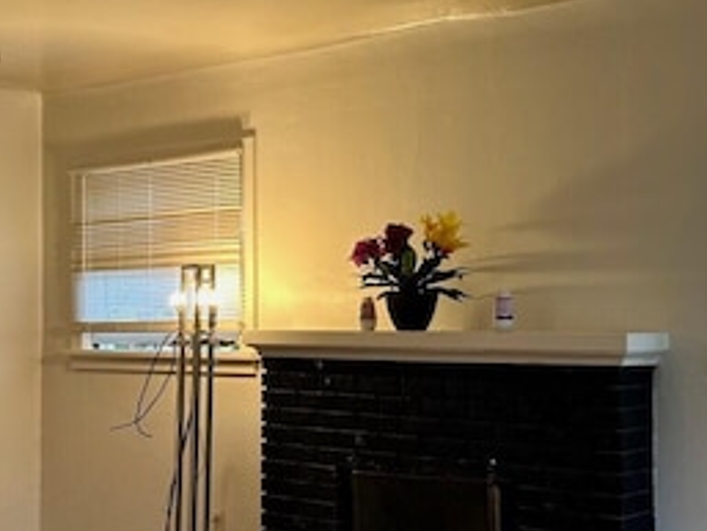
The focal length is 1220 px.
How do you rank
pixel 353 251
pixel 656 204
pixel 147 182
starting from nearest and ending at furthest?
pixel 656 204
pixel 353 251
pixel 147 182

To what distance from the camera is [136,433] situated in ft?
19.2

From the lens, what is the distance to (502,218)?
14.5 feet

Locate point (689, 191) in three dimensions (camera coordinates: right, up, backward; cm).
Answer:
(109, 24, -387)

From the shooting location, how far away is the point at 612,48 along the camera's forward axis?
4.09 meters

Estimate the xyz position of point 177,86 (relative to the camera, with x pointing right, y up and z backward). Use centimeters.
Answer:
(-78, 81, -571)

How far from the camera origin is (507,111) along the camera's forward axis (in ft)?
14.5

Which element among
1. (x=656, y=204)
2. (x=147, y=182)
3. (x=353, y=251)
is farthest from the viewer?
(x=147, y=182)

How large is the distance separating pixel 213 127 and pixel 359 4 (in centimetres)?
134

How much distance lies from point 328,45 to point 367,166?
53 cm

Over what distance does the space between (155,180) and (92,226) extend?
1.72 ft

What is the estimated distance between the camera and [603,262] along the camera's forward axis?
410 centimetres

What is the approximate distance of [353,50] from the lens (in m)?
4.95

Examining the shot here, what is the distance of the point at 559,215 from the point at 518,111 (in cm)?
42

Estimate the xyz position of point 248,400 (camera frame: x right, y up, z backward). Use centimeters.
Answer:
(-43, -58, -533)

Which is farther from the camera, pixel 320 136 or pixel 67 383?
pixel 67 383

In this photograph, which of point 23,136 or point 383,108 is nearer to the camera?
point 383,108

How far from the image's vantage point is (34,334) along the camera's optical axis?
250 inches

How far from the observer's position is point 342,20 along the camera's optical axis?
15.3ft

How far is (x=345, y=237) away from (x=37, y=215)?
2.05 m

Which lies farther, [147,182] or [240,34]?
[147,182]

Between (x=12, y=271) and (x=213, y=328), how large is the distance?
1608 mm

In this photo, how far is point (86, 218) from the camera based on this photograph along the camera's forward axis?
6.16 metres
